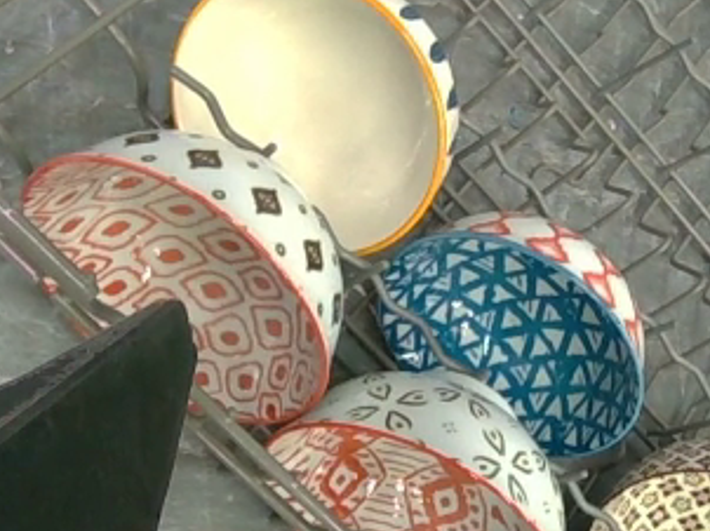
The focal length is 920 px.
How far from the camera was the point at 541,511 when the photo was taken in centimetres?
29.9

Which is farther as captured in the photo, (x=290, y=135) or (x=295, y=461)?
(x=290, y=135)

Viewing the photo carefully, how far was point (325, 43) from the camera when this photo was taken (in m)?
0.34

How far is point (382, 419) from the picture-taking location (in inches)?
11.74

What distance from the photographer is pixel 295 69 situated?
349mm

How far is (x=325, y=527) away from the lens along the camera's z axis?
295 mm

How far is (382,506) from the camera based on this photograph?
12.20 inches

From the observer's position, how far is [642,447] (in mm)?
459

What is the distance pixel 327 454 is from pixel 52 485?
0.665 ft

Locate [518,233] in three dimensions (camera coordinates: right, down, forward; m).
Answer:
(0.060, -0.012, 0.333)

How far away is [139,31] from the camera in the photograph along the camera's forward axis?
394 millimetres

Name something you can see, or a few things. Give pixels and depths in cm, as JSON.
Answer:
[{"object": "red-and-white lattice bowl", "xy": [182, 264], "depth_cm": 36.2}, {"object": "blue-patterned bowl", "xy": [511, 323], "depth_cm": 37.6}]

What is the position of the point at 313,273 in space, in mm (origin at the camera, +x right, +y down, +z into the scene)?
(-12, 2, 286)

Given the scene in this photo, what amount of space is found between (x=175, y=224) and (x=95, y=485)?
0.24 meters

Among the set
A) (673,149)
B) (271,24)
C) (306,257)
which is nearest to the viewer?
(306,257)

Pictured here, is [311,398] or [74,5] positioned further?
[74,5]

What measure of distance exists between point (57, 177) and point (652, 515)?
0.27 metres

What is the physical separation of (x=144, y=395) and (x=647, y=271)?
0.40 meters
